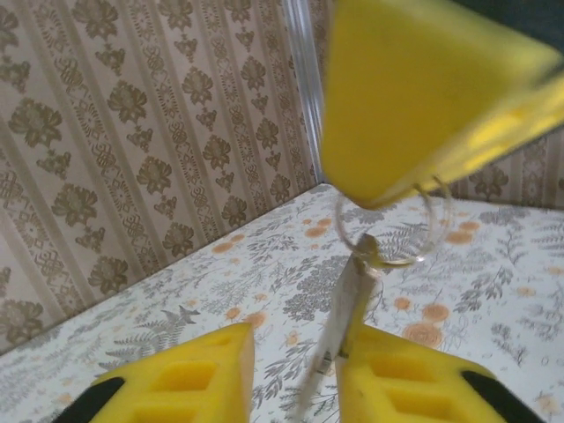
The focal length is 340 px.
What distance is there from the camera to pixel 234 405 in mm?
69

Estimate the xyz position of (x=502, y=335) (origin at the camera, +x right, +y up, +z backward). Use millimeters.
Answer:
(218, -123, -340)

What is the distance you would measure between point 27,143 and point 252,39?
0.47m

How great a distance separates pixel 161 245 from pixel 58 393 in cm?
31.0

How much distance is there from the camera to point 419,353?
7.1 cm

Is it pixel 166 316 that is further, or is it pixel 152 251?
pixel 152 251

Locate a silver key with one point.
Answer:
(351, 308)

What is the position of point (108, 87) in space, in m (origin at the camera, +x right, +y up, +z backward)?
(-0.294, 0.208, -0.568)

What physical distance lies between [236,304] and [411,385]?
0.45 meters

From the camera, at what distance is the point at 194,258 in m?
0.65

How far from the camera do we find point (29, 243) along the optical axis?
52.6cm

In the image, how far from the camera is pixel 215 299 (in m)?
0.51

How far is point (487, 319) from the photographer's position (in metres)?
0.36

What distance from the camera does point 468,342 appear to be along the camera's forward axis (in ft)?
1.12

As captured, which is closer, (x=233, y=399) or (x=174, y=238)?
(x=233, y=399)

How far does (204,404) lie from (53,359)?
523mm

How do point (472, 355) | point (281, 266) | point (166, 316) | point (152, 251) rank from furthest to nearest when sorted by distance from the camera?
point (152, 251), point (281, 266), point (166, 316), point (472, 355)

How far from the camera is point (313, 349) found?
378 mm
